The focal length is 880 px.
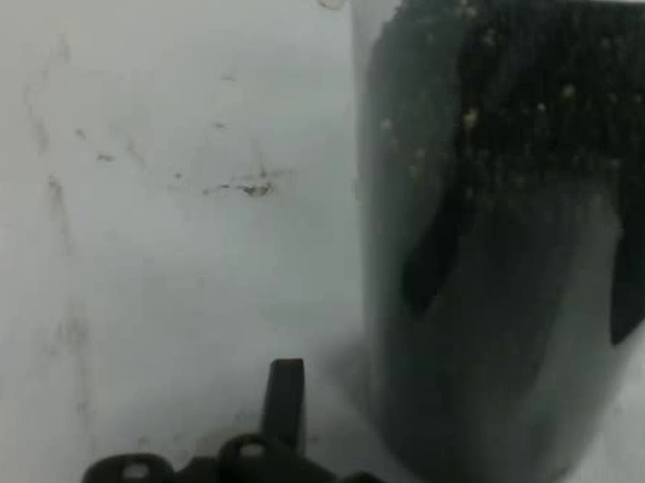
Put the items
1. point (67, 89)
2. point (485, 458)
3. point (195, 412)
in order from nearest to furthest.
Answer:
point (485, 458), point (195, 412), point (67, 89)

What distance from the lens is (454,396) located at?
184 millimetres

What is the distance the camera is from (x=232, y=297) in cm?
26.3

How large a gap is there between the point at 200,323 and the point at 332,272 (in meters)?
0.042

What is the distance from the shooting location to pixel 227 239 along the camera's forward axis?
27.5 cm

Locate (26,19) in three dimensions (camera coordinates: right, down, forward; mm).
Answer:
(-112, -84, 339)

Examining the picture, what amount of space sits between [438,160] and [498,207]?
11mm

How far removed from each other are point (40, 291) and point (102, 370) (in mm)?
35

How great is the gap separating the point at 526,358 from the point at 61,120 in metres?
0.202

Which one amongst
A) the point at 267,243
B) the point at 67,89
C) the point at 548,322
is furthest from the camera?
the point at 67,89

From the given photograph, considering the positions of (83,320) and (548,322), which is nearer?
(548,322)

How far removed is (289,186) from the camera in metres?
0.286

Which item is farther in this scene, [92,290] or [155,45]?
[155,45]

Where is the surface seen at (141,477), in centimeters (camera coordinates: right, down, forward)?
(-2.4, 3.2, 11.9)

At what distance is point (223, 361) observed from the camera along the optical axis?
0.251 metres

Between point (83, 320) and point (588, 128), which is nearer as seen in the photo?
point (588, 128)

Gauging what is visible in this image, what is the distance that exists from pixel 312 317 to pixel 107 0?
0.540 feet

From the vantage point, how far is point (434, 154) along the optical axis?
13.0 cm

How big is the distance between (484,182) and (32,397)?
0.167m

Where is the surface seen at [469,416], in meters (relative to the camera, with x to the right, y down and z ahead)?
(0.032, 0.038, 0.189)

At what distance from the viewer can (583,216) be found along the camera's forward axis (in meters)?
0.131

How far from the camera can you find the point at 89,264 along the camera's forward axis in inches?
10.74

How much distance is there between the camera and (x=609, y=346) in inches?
6.83
